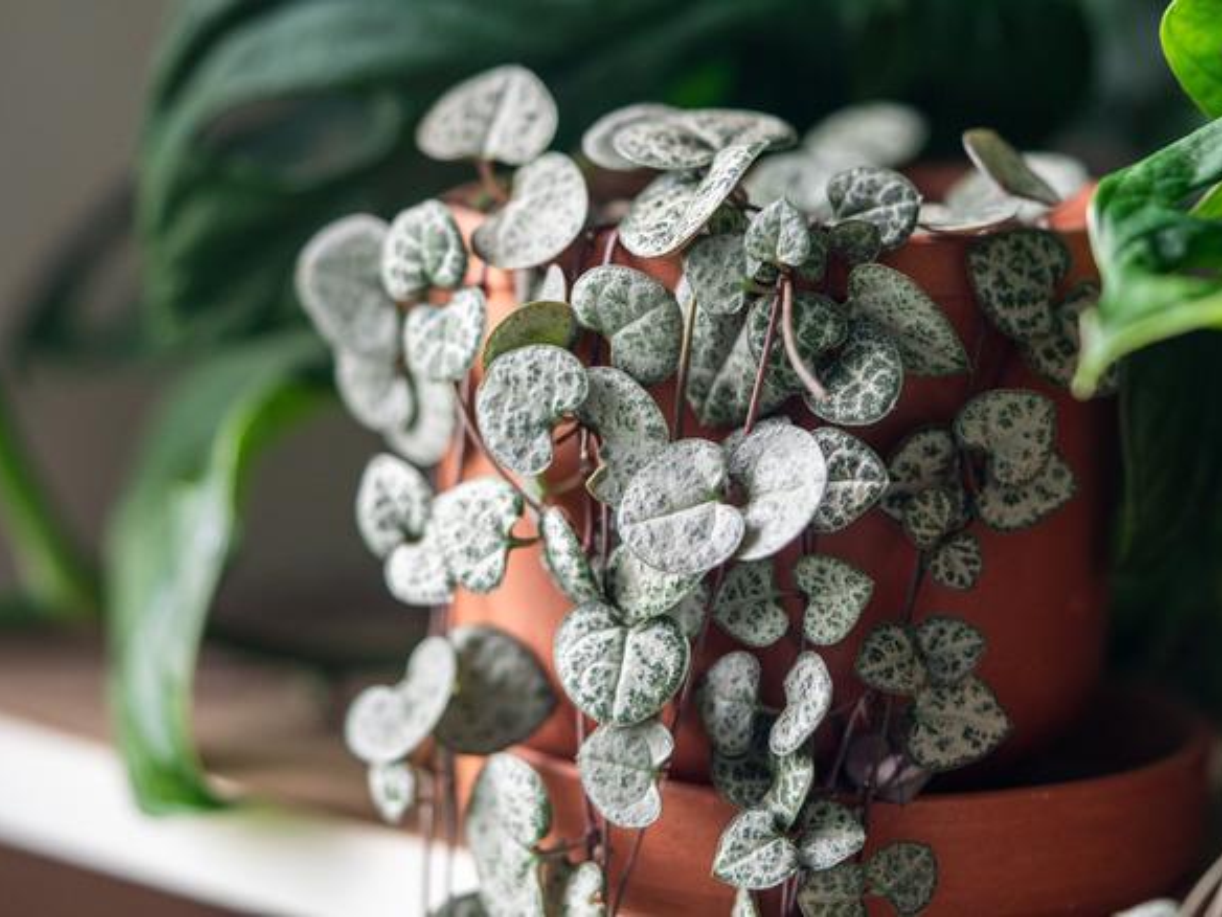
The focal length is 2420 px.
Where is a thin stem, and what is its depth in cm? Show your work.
Position in the image: (794, 342)
Edge pixels: (779, 277), (815, 398)
Span in pixels = sqrt((815 - 779)^2 + (398 - 277)^2) = 126 px
Physical span ≈ 1.7 cm
Depth = focal length * physical span / span in pixels = 2420 * 1.7 / 126 = 32.7 cm
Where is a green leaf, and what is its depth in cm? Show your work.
Position in the image: (187, 547)
Edge pixels: (141, 802), (254, 342)
Span in pixels = sqrt((254 - 141)^2 + (802 - 342)^2) = 474 px
Physical span ≈ 8.9 cm
Depth = focal length * physical span / span in pixels = 2420 * 8.9 / 474 = 45.4 cm
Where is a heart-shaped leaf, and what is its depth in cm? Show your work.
Position in the image: (683, 202)
Edge pixels: (624, 245), (762, 143)
Span in pixels = sqrt((762 - 624)^2 + (245 - 143)^2) = 172 px
Physical span ≈ 2.4 cm
Depth = focal length * physical span / span in pixels = 2420 * 2.4 / 172 = 33.8 cm
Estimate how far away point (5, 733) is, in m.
0.491
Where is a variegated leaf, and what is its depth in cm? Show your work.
Position in the image: (618, 664)
Edge pixels: (555, 650), (683, 677)
Span in pixels = sqrt((683 - 555)^2 + (677 - 650)^2) = 131 px
Physical span ≈ 1.8 cm
Depth = focal length * physical span / span in pixels = 2420 * 1.8 / 131 = 33.3 cm
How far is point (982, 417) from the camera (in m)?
0.345
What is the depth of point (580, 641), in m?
0.335
